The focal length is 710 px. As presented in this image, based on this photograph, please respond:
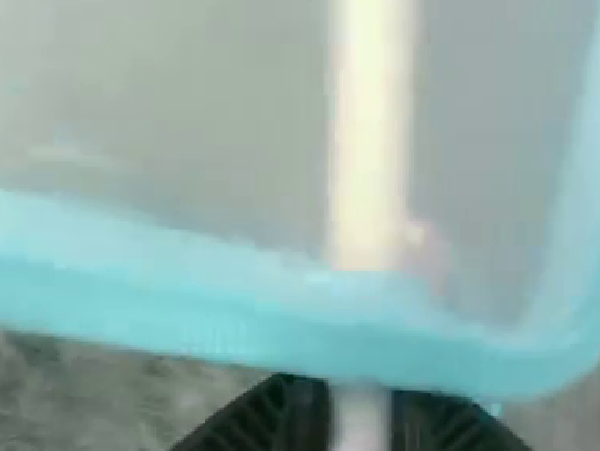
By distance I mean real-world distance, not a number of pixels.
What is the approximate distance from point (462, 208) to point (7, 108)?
11.9 cm

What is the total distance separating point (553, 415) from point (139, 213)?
0.134 meters

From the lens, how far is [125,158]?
0.191 meters

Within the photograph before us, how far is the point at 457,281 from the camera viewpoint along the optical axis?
181 millimetres

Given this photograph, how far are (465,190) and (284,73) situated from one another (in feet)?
0.181

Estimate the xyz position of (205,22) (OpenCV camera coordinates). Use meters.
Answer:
(-0.023, -0.051, 0.186)

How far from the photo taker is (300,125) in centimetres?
19.0

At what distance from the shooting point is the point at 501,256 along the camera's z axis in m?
0.179

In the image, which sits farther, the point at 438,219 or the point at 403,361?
the point at 438,219

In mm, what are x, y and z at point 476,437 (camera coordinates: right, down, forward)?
(27, 33, 108)

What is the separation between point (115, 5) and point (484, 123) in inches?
3.83

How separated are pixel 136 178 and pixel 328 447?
9.3cm

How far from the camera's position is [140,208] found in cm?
18.9

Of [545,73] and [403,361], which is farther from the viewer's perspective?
[545,73]

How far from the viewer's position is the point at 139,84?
0.192 m

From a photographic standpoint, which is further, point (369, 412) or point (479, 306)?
point (479, 306)

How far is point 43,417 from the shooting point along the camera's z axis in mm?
227

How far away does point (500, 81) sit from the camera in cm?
17.7

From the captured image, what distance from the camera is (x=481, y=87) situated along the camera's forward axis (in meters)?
0.179

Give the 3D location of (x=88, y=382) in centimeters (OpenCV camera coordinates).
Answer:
(-6.3, 4.7, 22.1)
